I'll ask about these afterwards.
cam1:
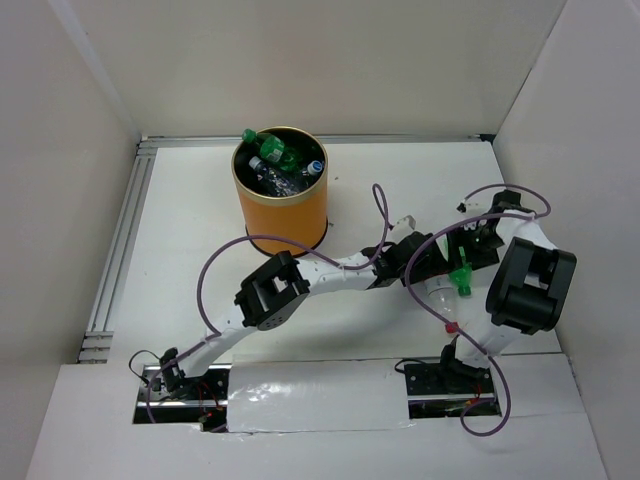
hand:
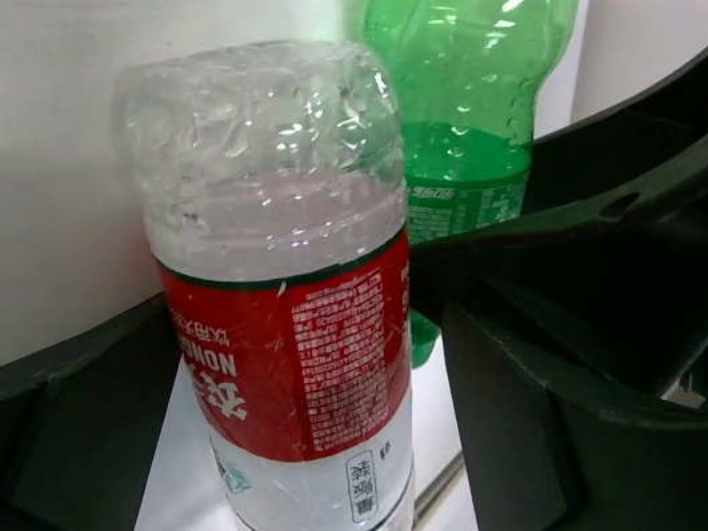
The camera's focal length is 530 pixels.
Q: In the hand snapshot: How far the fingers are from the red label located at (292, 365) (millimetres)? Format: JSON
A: {"value_mm": 37}
